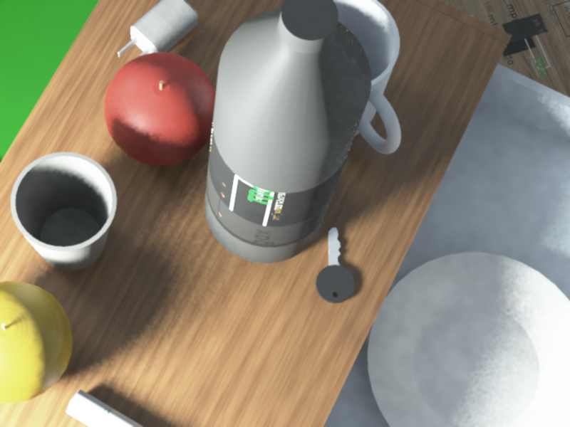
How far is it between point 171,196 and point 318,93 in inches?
10.96

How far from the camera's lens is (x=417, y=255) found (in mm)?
1084

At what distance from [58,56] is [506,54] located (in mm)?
1280

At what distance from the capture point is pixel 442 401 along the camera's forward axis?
1.04 metres

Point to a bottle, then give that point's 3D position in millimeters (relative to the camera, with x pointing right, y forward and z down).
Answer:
(283,128), at (-1, 760, -47)

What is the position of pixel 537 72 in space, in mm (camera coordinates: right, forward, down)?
(471, 2558, -264)

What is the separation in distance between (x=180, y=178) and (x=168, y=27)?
4.47 inches

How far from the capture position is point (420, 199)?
1015 mm

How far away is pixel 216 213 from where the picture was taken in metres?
0.94

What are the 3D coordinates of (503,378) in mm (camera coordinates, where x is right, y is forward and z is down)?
(168, 1054, 127)

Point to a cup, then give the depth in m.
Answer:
[65,208], 0.984 m

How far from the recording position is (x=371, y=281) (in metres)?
0.99

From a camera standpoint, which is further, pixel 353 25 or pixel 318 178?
pixel 353 25

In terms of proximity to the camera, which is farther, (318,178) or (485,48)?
(485,48)

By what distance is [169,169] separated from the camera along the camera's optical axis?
100.5cm

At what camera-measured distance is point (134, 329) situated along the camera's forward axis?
96.5cm

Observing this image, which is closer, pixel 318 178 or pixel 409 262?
pixel 318 178

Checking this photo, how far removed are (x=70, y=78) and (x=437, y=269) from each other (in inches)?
12.44

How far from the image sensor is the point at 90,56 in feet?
3.37
